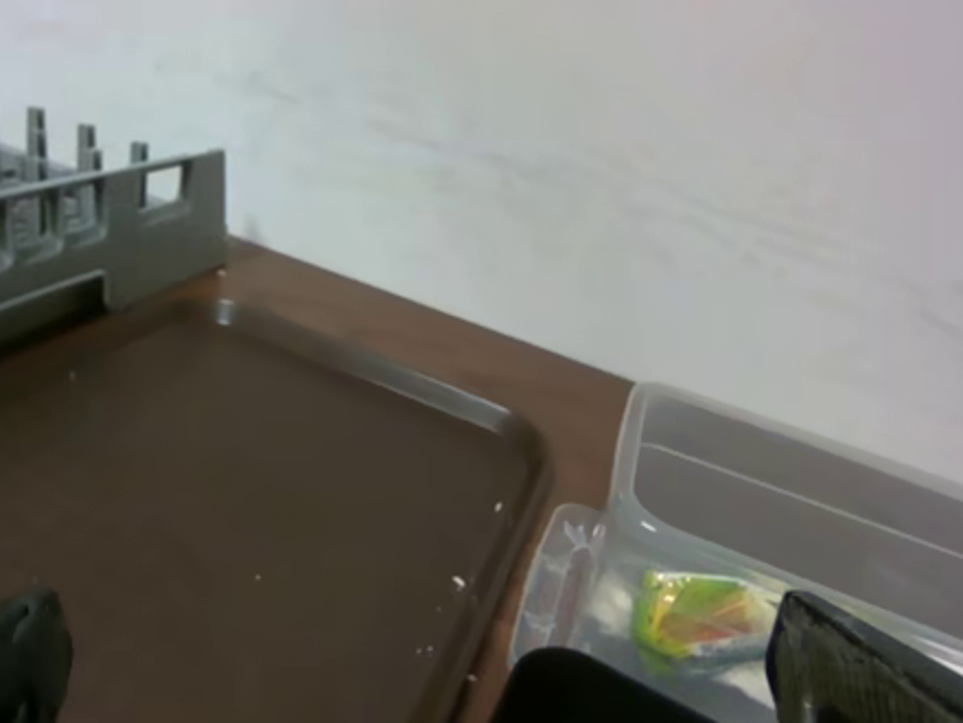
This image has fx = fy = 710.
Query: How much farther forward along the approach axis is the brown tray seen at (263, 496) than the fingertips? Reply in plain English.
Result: It's 24.7 centimeters.
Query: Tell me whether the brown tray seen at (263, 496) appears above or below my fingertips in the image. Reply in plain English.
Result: The brown tray seen at (263, 496) appears above the fingertips in the image.
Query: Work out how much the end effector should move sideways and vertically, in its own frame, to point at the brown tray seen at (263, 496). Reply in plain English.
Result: Shift 7.9 centimeters left and 13.5 centimeters down.
